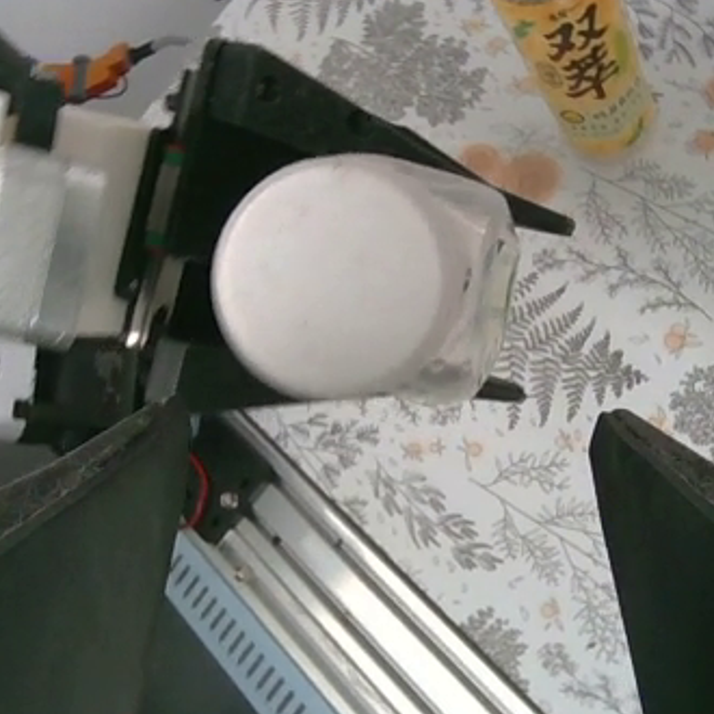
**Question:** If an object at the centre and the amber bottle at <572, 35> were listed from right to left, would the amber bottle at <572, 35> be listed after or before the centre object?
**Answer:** before

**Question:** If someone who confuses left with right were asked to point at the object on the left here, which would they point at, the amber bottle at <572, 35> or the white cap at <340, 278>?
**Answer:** the amber bottle

